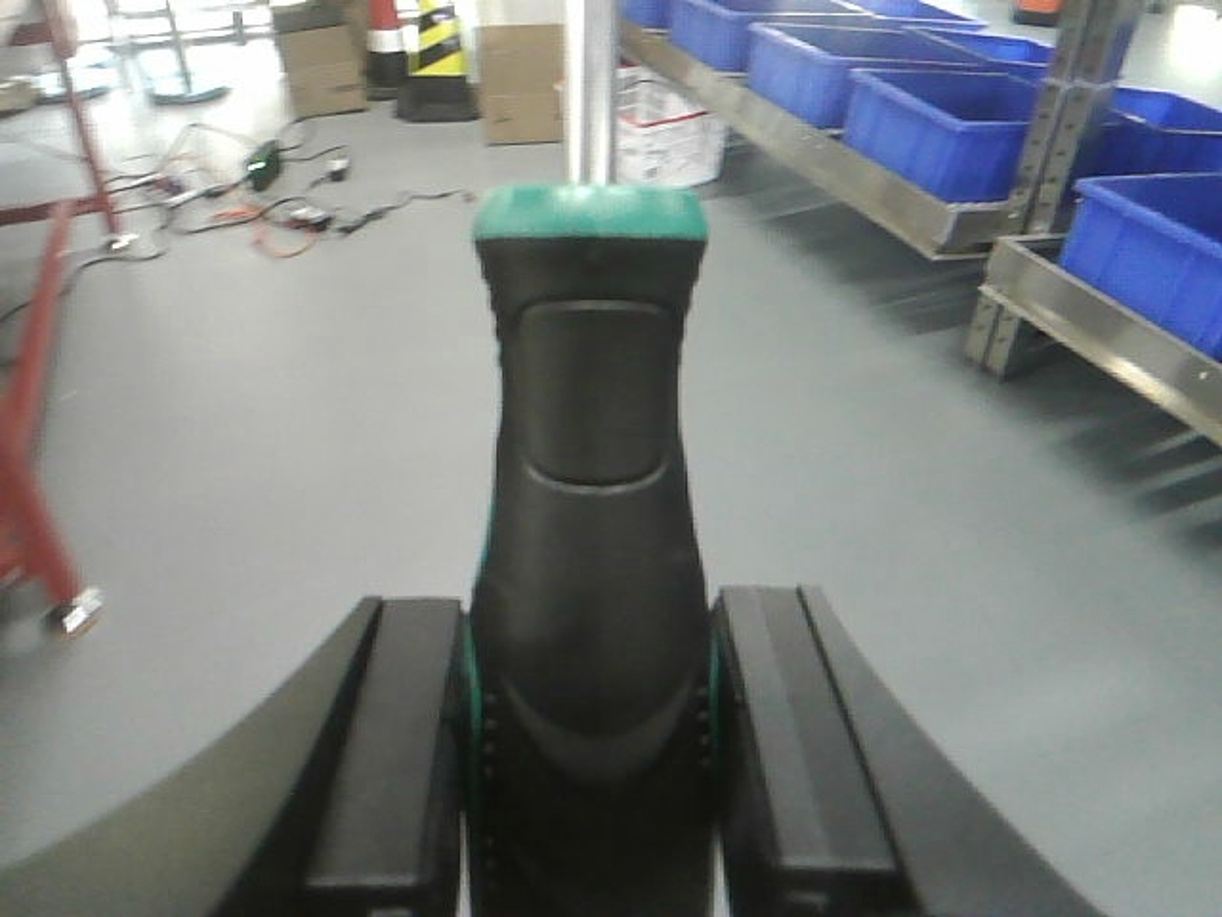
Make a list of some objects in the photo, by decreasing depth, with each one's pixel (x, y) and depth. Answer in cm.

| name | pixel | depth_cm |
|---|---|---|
| cardboard box | [325, 75] | 327.4 |
| cardboard box | [520, 67] | 303.8 |
| blue plastic bin | [802, 69] | 217.7 |
| blue plastic bin | [1161, 132] | 193.1 |
| blue plastic bin | [955, 136] | 178.4 |
| blue plastic bin | [1152, 243] | 145.7 |

